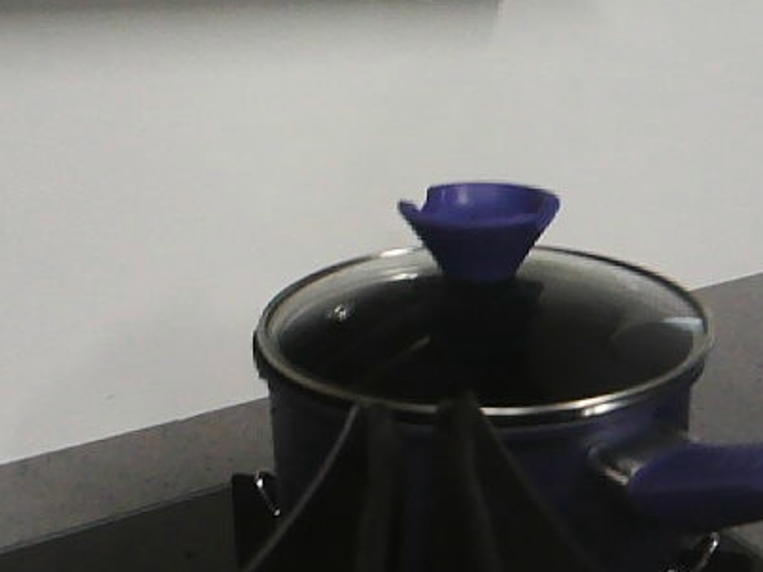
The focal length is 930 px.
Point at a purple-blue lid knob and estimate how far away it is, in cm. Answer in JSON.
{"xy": [478, 229], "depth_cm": 32.9}
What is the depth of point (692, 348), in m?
0.325
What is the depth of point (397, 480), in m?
0.090
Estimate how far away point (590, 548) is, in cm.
29.5
